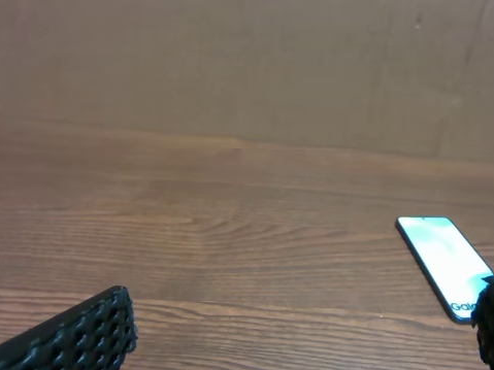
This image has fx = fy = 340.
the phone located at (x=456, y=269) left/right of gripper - right
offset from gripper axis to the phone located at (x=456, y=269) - right by 0.173 m and down by 0.165 m
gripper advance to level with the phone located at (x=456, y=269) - 0.211 m
